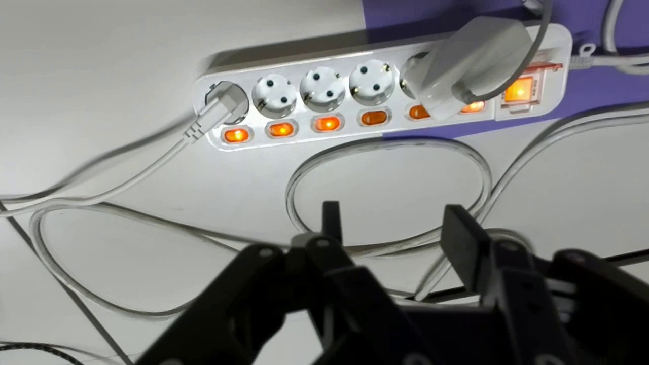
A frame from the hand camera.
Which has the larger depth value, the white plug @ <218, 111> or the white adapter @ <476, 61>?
The white plug is further away.
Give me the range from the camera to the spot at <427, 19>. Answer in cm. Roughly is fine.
The camera is 32 cm from the spot at <427, 19>.
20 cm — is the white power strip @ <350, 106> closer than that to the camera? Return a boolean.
false
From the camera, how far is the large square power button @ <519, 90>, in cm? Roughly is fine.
31 cm, roughly.
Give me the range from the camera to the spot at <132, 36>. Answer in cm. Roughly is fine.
The camera is 34 cm from the spot at <132, 36>.
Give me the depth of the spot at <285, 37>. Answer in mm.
About 333 mm from the camera.
